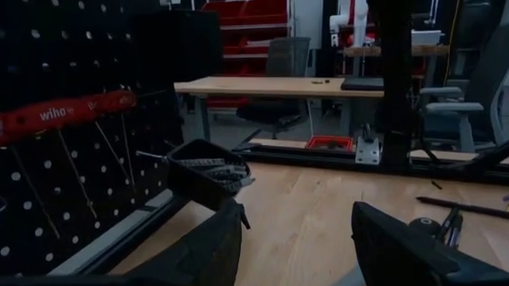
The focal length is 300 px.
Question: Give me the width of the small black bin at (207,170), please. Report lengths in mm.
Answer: 116 mm

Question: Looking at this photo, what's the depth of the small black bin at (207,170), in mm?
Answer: 446 mm

